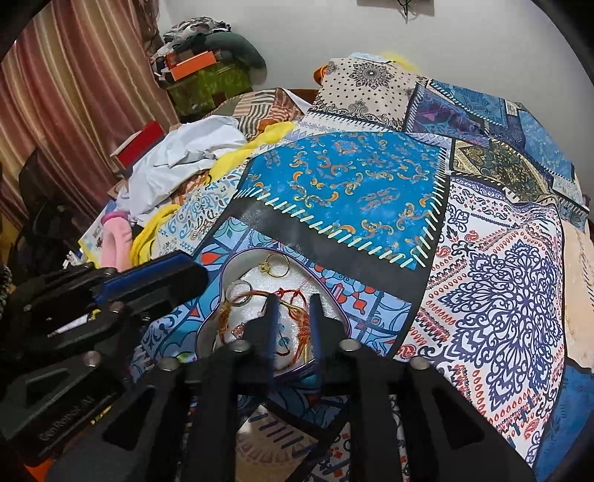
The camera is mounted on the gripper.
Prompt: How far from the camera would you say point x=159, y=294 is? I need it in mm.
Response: Somewhere near 89 mm.

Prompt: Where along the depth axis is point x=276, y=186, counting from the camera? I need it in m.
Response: Its depth is about 0.235 m.

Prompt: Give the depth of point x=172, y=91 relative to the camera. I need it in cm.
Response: It's roughly 118.1 cm from the lens.

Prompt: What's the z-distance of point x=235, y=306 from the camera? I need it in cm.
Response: Point x=235, y=306 sits about 16.0 cm away.

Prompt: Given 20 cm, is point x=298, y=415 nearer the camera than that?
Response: Yes

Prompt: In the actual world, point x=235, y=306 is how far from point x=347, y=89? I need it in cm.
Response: About 51.6 cm, straight-line.

